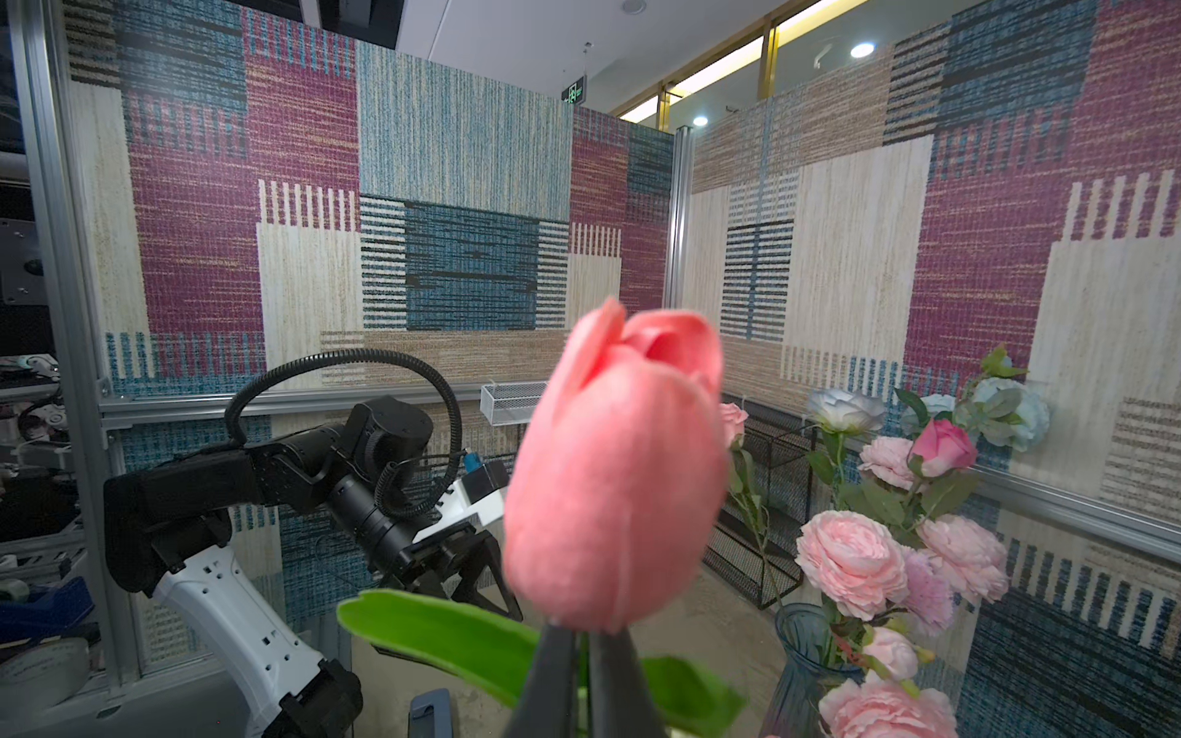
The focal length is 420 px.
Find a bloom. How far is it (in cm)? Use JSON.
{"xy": [850, 559], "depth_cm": 32.4}
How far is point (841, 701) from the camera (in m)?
0.27
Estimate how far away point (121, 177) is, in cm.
55.6
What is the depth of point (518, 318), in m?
0.87
